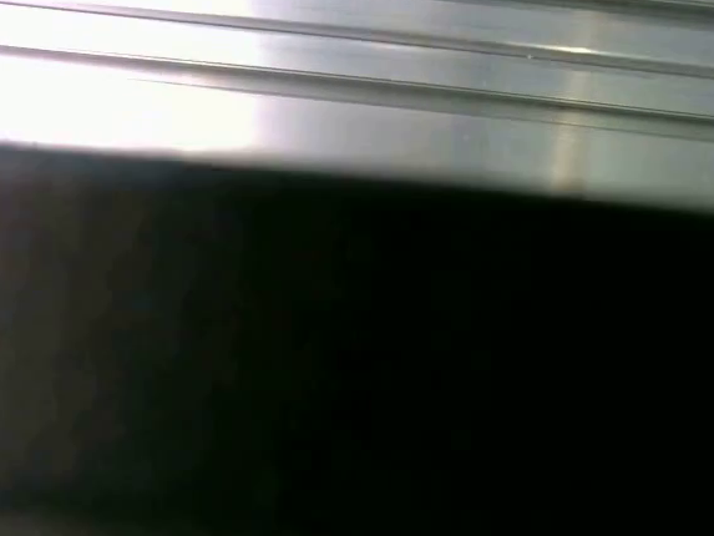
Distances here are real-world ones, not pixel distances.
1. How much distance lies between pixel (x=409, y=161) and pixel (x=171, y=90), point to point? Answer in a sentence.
The distance is about 94 mm.
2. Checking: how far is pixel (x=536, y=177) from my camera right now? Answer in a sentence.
It's 187 mm away.
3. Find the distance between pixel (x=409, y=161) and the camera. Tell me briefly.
Roughly 189 mm.
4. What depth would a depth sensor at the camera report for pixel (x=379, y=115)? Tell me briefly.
Approximately 189 mm.
